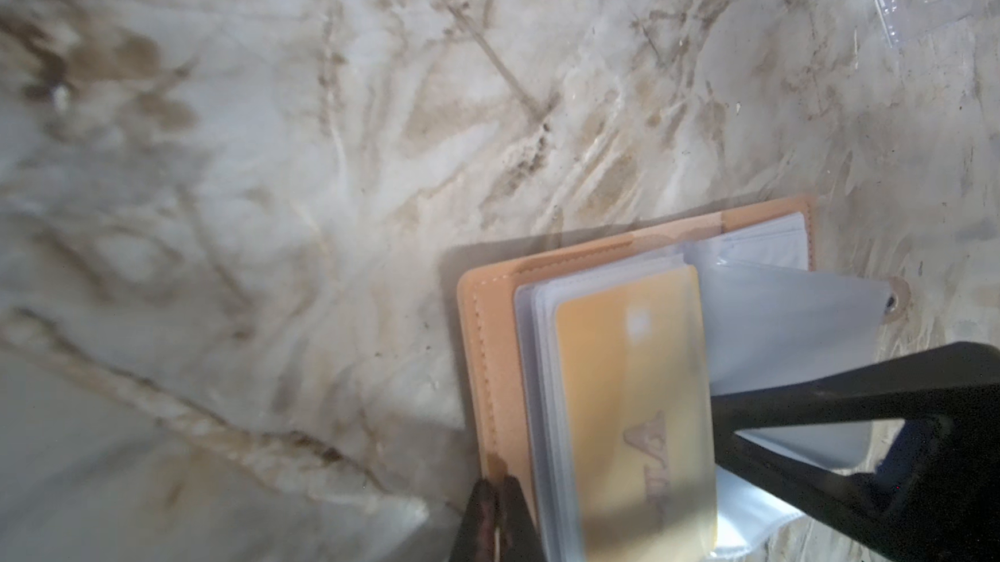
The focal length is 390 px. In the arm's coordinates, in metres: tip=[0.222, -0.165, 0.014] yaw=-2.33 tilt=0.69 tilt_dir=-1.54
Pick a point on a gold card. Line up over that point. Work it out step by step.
Gold card: pixel (631, 342)
Where the gripper would land: (492, 495)
Gap right in the image ≈ 0.029 m
Gap up in the image ≈ 0.036 m
Image right, in the arm's axes = (cos(yaw), sin(yaw)) = (cos(-2.33), sin(-2.33)) = (-0.688, -0.725)
Image up, in the arm's axes = (-sin(yaw), cos(yaw)) = (0.725, -0.688)
Move = gap right × image right + gap up × image up = 0.029 × (-0.688, -0.725) + 0.036 × (0.725, -0.688) = (0.006, -0.046) m
New position = tip + move = (0.222, -0.165) + (0.006, -0.046) = (0.228, -0.211) m
Length of the move = √(0.006² + (-0.046)²) = 0.046 m
Lined up before moving (within 0.02 m)? 0.046 ≥ 0.02, so no
